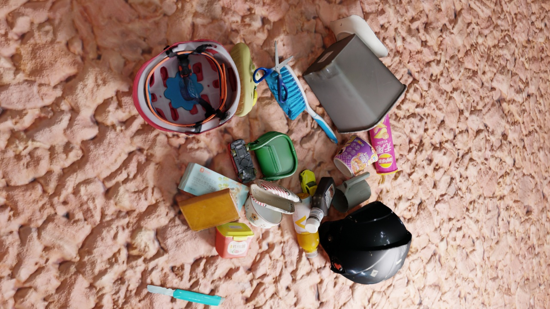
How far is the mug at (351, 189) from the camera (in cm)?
121.5
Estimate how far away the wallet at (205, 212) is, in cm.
98.9
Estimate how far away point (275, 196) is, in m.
1.029
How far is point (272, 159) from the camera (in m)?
1.056
